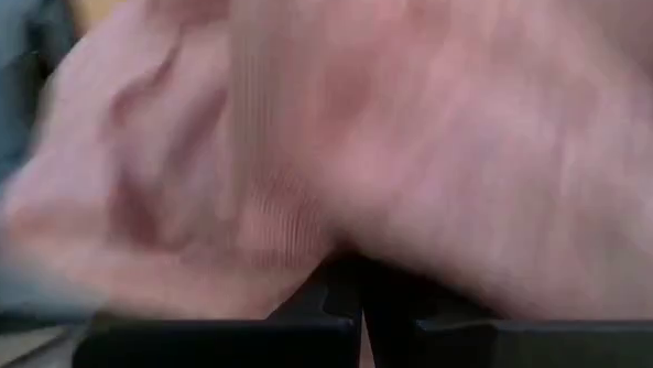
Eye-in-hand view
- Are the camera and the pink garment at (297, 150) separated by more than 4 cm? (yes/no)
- Yes.
